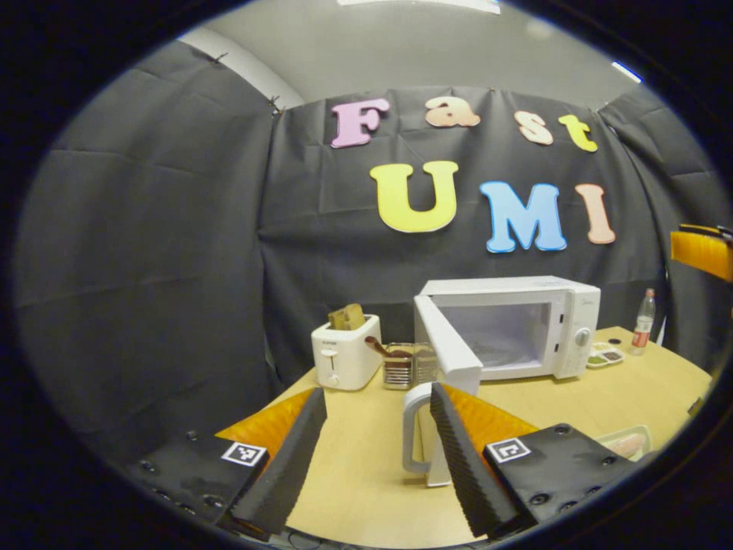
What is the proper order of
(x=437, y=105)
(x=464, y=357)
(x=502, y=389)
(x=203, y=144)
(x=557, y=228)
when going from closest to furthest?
(x=464, y=357) < (x=502, y=389) < (x=203, y=144) < (x=557, y=228) < (x=437, y=105)

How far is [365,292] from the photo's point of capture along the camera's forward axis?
943 mm

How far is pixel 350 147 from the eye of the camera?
38.49 inches

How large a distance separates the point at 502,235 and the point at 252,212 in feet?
3.398

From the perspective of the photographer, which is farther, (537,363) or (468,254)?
(468,254)

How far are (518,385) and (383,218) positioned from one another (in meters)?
0.786

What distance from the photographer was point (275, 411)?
0.100 metres

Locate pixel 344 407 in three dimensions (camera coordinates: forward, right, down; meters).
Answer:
(0.491, -0.054, 0.350)

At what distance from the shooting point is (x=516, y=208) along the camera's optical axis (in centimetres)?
82.0

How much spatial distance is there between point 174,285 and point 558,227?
143.8cm

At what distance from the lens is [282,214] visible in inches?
38.51

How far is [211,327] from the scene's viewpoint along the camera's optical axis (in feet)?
2.286

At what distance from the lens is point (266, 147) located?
3.344 feet

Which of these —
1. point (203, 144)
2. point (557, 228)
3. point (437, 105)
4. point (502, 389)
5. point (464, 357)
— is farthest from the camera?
point (437, 105)

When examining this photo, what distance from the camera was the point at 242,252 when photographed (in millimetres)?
882

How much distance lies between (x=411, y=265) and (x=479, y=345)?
1.372ft

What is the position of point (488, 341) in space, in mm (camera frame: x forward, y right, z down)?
(685, 389, 242)

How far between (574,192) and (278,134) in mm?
1490

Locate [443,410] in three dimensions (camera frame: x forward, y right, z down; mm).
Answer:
(107, 40, 82)

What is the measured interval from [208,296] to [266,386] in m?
0.502

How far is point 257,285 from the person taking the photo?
3.100 ft

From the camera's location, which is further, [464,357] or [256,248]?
[256,248]

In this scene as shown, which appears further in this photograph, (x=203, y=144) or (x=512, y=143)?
(x=512, y=143)
